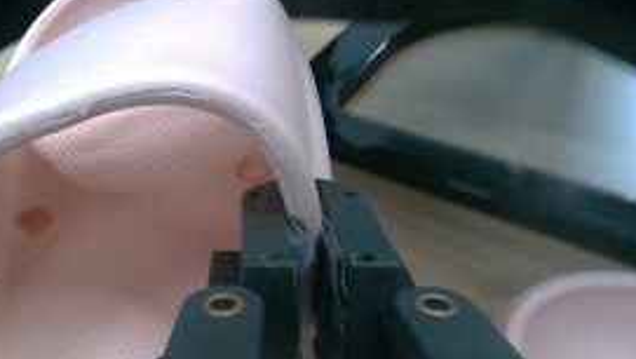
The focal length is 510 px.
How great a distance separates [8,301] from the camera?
128 millimetres

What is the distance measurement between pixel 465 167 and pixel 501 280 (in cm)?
6.1

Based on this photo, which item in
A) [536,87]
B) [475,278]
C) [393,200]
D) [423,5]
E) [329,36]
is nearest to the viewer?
[423,5]

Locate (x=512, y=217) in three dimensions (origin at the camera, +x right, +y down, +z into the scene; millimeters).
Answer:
(89, 18, 249)

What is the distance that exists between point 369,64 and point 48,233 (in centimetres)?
24.3

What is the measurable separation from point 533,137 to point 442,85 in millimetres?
67

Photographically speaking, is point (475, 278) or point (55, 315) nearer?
point (55, 315)

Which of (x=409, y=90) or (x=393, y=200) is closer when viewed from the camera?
(x=393, y=200)

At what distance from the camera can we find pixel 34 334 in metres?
0.127

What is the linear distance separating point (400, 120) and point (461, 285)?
0.116 metres

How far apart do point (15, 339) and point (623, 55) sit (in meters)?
0.207

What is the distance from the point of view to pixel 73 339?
0.127m

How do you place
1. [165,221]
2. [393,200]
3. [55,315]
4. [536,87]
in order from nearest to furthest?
1. [55,315]
2. [165,221]
3. [393,200]
4. [536,87]

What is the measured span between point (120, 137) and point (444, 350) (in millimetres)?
129

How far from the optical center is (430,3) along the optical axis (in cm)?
20.3

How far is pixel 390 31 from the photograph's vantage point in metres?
0.360

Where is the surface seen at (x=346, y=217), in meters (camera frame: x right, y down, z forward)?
(0.005, 0.007, 0.093)

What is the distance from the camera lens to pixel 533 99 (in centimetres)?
31.6

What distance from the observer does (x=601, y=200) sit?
0.244 metres

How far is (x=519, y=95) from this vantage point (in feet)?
1.052

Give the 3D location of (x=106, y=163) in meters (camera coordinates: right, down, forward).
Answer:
(-0.068, -0.005, 0.157)

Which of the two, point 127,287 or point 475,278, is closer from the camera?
point 127,287

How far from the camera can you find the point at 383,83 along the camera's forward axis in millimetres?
339
